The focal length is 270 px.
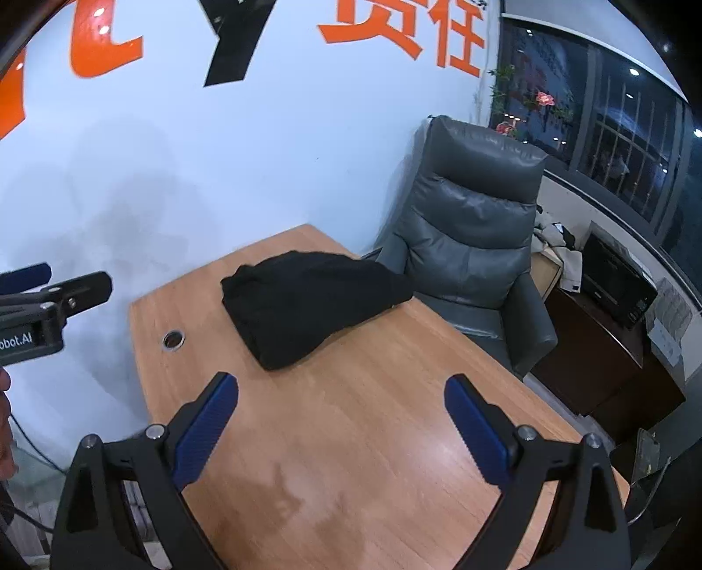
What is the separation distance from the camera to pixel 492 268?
1045 millimetres

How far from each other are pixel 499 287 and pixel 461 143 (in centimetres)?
63.9

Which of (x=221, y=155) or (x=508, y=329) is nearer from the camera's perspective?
(x=221, y=155)

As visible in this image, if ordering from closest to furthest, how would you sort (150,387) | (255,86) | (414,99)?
1. (150,387)
2. (255,86)
3. (414,99)

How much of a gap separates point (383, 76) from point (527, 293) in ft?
3.399

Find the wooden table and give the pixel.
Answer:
(351, 439)

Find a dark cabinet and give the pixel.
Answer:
(606, 364)

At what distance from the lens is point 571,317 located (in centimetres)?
109.9

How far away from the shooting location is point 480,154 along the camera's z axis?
2.921 feet

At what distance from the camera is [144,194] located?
0.535 m

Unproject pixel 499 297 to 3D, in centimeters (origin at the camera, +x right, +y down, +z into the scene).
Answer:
(71.1, -2.6, 108.2)

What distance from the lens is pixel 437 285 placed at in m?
1.118

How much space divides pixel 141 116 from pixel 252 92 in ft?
1.037

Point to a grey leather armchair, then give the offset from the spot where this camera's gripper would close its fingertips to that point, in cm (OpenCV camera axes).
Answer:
(474,228), offset (57.7, -35.9, 92.5)

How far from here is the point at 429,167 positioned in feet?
3.471

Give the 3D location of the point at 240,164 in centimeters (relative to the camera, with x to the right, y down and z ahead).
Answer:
(-29.2, -40.4, 68.5)

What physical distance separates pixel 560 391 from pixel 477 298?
3.245 feet

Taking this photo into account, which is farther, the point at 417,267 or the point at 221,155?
the point at 417,267

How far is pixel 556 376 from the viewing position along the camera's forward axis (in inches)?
49.64

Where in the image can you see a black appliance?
(614, 281)

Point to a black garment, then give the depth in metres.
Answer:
(307, 303), 0.547 metres

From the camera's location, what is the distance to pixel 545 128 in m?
1.126
